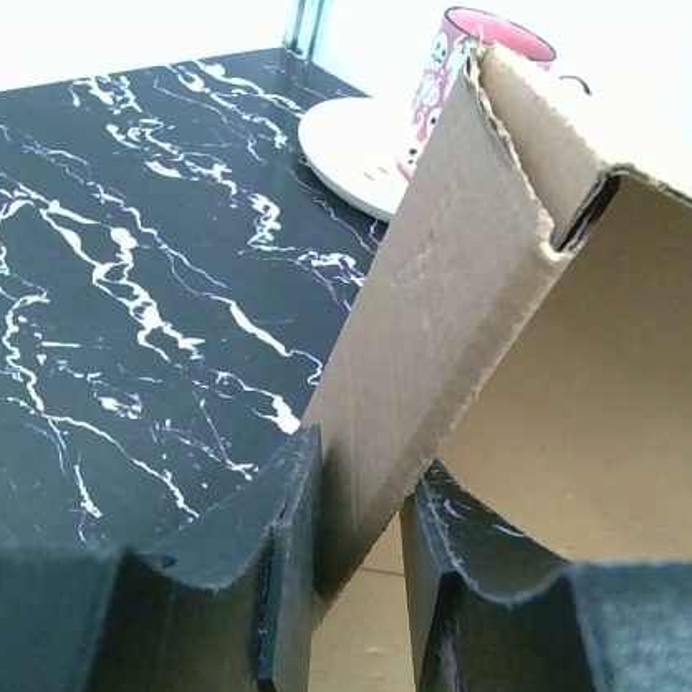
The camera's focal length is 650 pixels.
How far would my fingertips travel in a straight line to get to the paper box at (631, 328) in centimetres? Roughly is fine.
8cm.
Need the left-right offset of the pink patterned ceramic mug at (469, 27) wrt the fingertips. [centimetres] Roughly is fine.
Right: 7cm.
How far into the scene is the pink patterned ceramic mug at (469, 27), counting from the camera in centimetres? Roughly is fine.
45cm.
